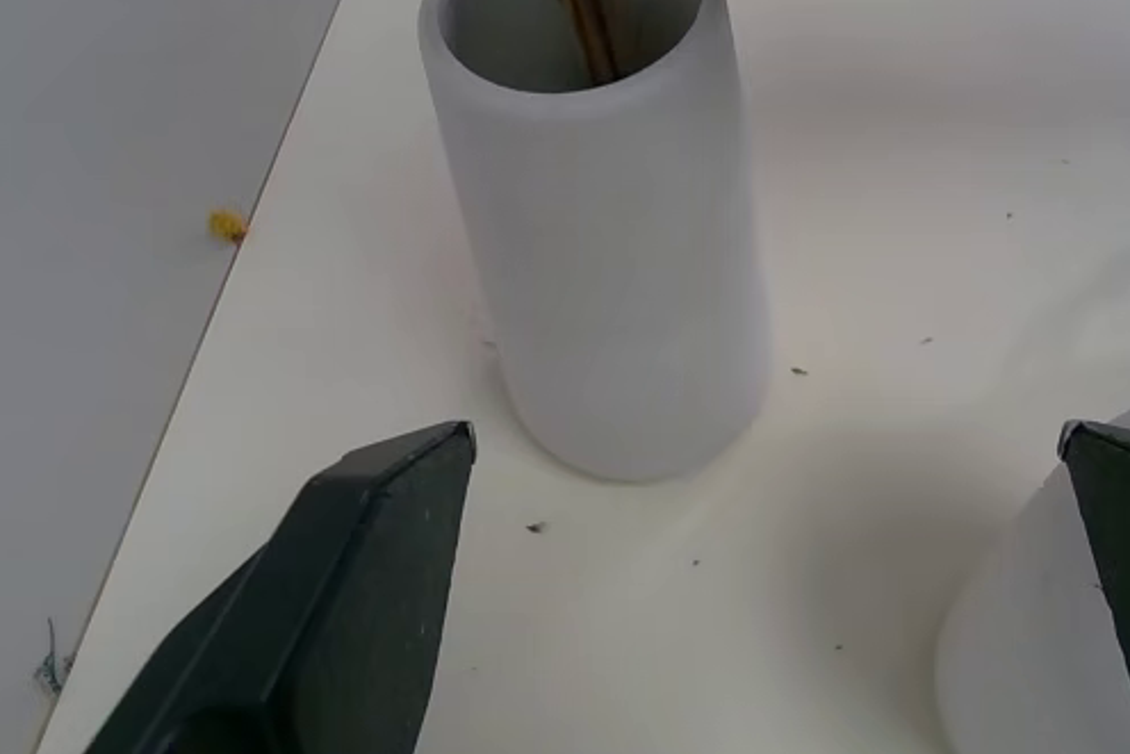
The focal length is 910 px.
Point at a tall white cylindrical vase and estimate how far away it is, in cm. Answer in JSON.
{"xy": [604, 197], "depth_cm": 16.6}
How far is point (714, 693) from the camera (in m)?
0.241
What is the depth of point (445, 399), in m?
0.288
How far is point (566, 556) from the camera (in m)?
0.262
